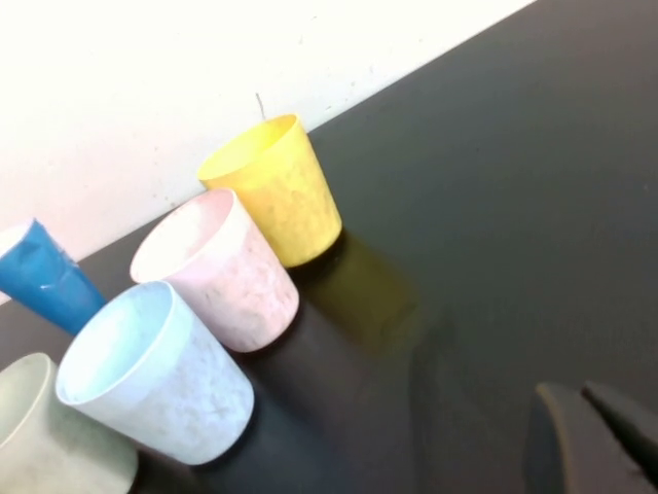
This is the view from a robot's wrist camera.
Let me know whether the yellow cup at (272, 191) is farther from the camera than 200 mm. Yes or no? Yes.
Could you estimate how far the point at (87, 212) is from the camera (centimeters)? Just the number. 58.6
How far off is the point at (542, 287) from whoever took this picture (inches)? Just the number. 10.9
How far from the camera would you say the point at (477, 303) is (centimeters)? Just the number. 29.2
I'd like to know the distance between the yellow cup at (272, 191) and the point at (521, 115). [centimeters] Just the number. 15.8
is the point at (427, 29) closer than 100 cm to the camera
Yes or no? Yes.
